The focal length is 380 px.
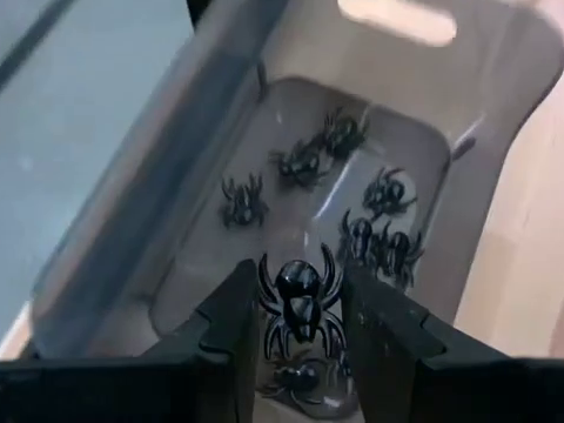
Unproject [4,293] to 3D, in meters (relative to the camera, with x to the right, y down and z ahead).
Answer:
(-0.779, 0.229, 1.025)

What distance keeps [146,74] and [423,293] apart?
4.157 ft

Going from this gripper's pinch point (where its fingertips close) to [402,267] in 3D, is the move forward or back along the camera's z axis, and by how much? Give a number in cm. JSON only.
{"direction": "forward", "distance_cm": 9.3}

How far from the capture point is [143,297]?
0.198 meters

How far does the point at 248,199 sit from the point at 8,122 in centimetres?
133.9

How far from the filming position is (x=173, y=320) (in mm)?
195

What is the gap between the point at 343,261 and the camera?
0.204m

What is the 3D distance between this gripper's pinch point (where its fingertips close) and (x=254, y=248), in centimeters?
9.9

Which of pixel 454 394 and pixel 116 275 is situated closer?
pixel 454 394

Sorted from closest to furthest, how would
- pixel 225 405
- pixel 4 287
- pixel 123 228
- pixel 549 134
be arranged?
1. pixel 225 405
2. pixel 123 228
3. pixel 549 134
4. pixel 4 287

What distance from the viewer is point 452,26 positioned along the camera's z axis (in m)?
0.172

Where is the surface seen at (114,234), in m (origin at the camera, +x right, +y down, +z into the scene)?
(-0.086, 0.012, 0.192)

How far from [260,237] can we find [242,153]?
2.04 inches

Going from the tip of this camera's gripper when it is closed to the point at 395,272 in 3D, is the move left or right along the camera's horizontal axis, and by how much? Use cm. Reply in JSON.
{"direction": "right", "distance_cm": 5.3}

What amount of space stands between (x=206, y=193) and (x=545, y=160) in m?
0.197

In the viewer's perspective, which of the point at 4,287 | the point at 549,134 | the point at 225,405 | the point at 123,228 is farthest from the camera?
the point at 4,287

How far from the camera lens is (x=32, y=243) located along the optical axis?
106.7 cm

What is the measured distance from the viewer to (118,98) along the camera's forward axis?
1.214 metres

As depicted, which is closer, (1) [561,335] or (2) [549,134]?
(1) [561,335]

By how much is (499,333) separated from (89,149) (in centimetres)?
122.1

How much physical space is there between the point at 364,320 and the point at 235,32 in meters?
0.195

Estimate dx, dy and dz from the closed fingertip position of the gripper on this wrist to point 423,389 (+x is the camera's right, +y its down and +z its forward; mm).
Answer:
(16, 7, -51)

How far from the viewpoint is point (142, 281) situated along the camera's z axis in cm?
20.0

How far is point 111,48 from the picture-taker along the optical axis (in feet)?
4.188

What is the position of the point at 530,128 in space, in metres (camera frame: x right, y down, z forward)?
(0.148, -0.049, 0.231)

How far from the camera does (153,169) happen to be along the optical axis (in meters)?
0.199

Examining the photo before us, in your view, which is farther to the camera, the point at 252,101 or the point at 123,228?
the point at 252,101
